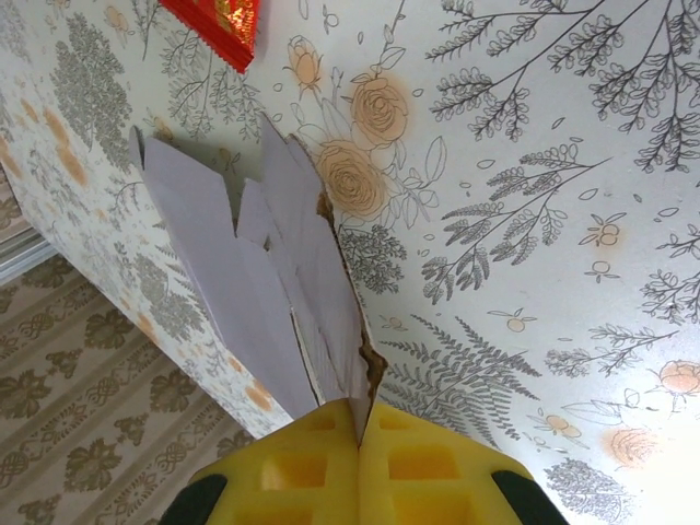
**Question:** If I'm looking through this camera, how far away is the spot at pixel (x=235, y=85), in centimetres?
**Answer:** 21.2 cm or so.

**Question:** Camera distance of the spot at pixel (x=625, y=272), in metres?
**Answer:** I'd say 0.155 m.

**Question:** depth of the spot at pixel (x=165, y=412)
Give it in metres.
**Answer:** Depth: 0.645 m.

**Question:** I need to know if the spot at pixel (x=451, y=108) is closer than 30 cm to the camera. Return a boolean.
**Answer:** True

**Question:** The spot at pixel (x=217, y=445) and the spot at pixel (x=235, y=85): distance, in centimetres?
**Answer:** Looks like 59.3 cm.

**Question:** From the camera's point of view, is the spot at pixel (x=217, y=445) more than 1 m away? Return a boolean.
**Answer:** False

